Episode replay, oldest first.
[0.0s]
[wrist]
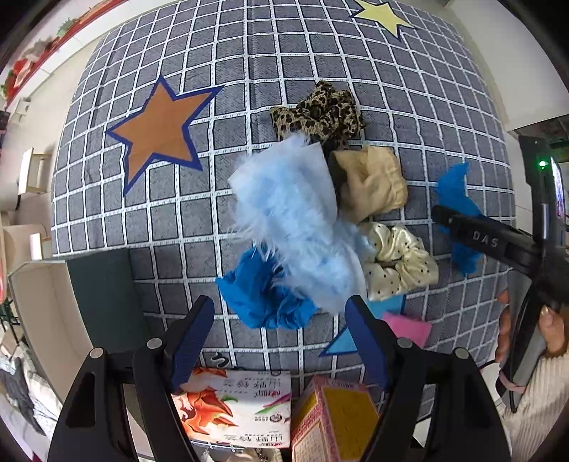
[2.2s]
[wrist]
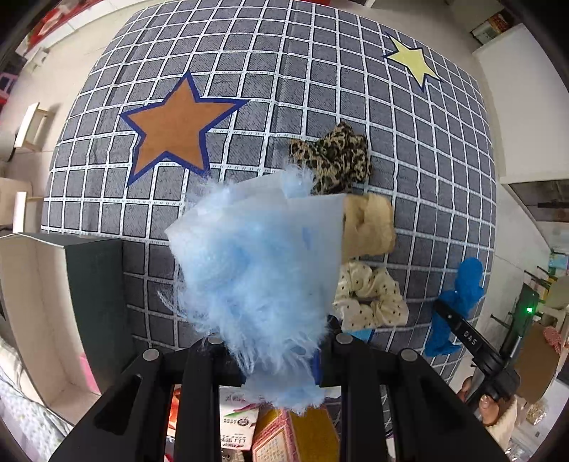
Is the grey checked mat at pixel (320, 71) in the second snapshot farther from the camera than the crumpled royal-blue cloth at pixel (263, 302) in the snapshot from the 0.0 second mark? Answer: yes
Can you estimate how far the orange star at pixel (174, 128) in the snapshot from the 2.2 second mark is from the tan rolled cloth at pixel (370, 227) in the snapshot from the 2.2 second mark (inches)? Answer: 9.2 in
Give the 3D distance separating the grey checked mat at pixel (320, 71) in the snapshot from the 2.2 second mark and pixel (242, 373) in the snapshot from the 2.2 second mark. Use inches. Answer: 12.2 in
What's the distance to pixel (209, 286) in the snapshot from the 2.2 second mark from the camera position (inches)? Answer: 3.1 in
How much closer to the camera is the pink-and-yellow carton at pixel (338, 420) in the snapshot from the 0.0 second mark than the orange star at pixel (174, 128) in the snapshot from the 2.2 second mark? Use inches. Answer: 1.9 in
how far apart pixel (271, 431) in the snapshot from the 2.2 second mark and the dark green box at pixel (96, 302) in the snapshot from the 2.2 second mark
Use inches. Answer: 9.2 in
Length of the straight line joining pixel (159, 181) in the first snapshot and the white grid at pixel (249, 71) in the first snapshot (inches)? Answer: 6.3 in
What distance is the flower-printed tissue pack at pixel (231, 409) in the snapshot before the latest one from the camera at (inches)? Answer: 6.5 in
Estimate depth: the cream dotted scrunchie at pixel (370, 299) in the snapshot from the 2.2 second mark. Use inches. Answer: 8.6 in
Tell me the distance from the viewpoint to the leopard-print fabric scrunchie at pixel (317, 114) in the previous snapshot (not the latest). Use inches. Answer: 6.5 in
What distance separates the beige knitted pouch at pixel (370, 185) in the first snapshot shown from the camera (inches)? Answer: 6.4 in
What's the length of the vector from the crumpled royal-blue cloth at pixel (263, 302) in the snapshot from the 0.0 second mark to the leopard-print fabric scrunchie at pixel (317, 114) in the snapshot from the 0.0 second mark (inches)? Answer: 6.4 in
